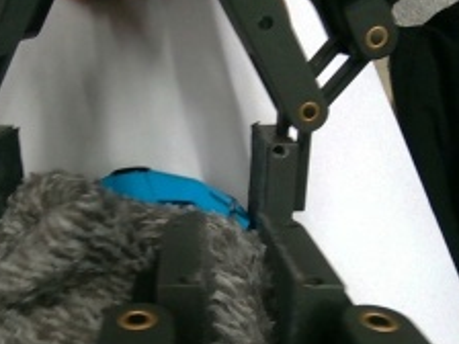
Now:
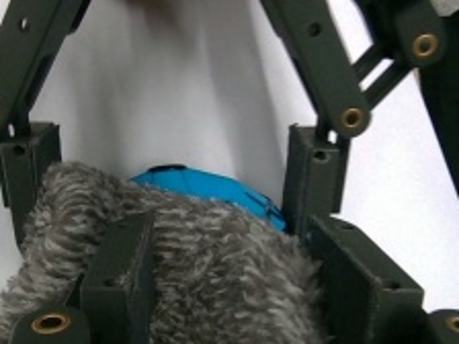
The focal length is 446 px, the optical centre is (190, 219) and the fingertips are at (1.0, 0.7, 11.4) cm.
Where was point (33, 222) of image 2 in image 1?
[1, 228]
